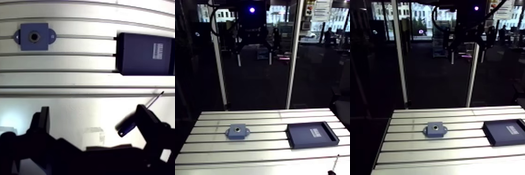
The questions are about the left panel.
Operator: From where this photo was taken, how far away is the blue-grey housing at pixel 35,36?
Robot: In this image, the depth of the blue-grey housing at pixel 35,36 is roughly 44.9 centimetres.
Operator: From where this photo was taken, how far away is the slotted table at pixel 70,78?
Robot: In this image, the depth of the slotted table at pixel 70,78 is roughly 52.6 centimetres.
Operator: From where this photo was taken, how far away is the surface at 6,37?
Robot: In this image, the depth of the surface at 6,37 is roughly 45.8 centimetres.
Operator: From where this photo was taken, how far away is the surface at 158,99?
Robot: In this image, the depth of the surface at 158,99 is roughly 59.6 centimetres.
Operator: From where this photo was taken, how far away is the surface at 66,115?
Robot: In this image, the depth of the surface at 66,115 is roughly 55.1 centimetres.
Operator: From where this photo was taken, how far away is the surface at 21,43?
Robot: In this image, the depth of the surface at 21,43 is roughly 44.3 centimetres.
